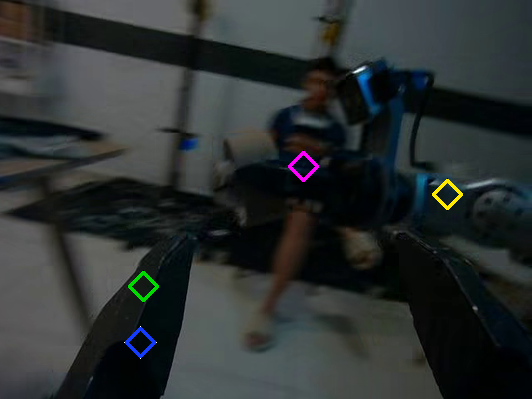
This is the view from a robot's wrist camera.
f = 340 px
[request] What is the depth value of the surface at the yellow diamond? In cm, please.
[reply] around 28.4 cm
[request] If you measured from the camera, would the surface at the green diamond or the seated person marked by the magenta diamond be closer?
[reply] the surface at the green diamond
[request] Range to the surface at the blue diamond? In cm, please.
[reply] around 6.6 cm
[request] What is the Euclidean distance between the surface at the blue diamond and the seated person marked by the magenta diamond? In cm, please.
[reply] around 20.3 cm
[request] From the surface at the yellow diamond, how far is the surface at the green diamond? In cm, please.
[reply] around 27.5 cm
